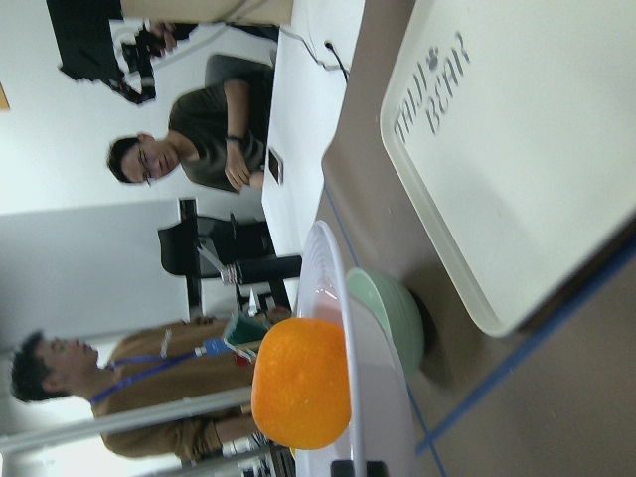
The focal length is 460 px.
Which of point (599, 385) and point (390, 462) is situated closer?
point (390, 462)

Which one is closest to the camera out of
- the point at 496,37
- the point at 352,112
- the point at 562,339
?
the point at 562,339

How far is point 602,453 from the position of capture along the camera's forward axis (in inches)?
10.87

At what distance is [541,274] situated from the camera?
0.305 m

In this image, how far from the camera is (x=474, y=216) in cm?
36.2

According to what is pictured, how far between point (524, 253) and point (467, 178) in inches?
3.12

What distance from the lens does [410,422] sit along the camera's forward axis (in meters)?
0.159

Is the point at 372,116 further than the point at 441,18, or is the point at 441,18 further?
the point at 372,116

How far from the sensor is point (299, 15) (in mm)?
865

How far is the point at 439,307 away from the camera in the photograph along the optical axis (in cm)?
42.5

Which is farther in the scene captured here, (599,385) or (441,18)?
(441,18)

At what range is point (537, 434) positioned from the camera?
1.069 feet

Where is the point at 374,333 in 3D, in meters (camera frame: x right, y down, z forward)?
(0.021, 0.037, 0.175)

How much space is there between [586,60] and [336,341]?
211mm

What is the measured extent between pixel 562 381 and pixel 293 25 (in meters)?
0.821

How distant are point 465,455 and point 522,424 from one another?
9.2 cm

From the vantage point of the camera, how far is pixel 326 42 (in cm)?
74.9

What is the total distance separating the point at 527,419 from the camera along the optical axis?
334 millimetres

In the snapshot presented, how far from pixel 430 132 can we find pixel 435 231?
88 mm

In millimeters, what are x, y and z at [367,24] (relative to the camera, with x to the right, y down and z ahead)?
(56, -243, 523)

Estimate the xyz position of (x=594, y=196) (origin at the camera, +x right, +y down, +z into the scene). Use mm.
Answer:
(157, -23, 260)

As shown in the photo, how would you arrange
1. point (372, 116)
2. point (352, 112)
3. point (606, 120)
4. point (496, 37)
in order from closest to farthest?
point (606, 120)
point (496, 37)
point (372, 116)
point (352, 112)
